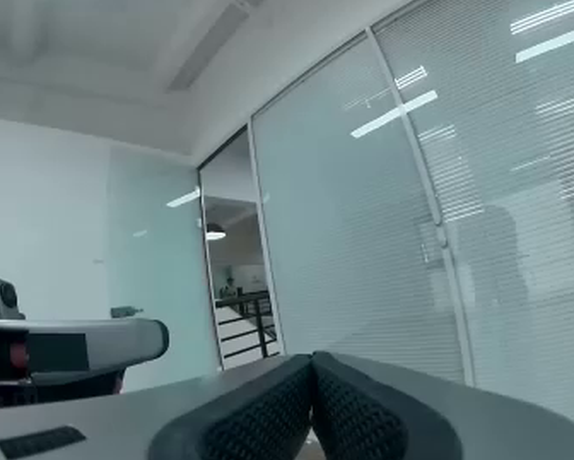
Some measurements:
depth of the spot at x=453, y=171:
0.96 m
less depth (the spot at x=94, y=110 vs the spot at x=455, y=53):
the spot at x=455, y=53
the spot at x=489, y=117 range from camera:
0.84 m
